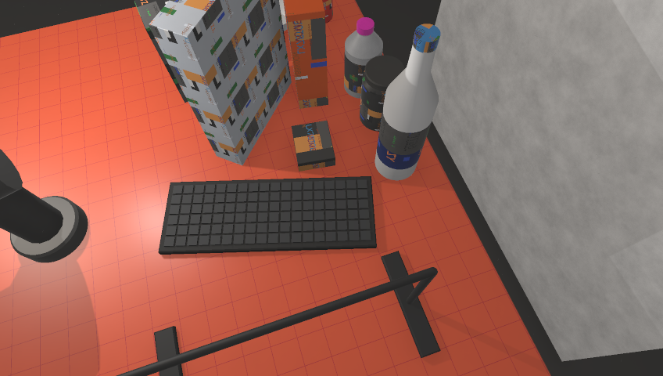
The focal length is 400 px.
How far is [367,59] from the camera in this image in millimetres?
717

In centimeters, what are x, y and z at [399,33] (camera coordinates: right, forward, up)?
(29.8, 178.2, 68.1)

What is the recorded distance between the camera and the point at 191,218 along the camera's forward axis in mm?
683

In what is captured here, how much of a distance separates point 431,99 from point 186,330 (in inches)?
19.60

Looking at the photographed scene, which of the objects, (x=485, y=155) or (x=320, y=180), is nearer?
(x=320, y=180)

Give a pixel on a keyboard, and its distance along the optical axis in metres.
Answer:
(269, 215), 0.686 metres

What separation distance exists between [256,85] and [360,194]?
0.842 ft

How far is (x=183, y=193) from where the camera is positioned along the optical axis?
2.318 ft

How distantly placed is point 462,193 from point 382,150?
85.1cm

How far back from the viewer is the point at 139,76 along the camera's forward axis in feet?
2.778

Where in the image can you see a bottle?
(360, 54)

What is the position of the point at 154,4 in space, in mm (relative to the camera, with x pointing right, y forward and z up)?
(-294, 671, 305)

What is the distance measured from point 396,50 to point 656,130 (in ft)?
3.895

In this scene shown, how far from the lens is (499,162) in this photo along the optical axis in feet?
3.922

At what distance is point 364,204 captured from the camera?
0.689 m

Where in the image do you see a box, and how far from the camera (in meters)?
(227, 66), 0.578 meters

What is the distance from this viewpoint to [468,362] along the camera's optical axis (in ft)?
1.942

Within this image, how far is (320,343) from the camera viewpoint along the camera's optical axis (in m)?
0.607

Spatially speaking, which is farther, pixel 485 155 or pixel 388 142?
pixel 485 155

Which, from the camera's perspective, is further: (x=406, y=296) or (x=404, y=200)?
(x=404, y=200)
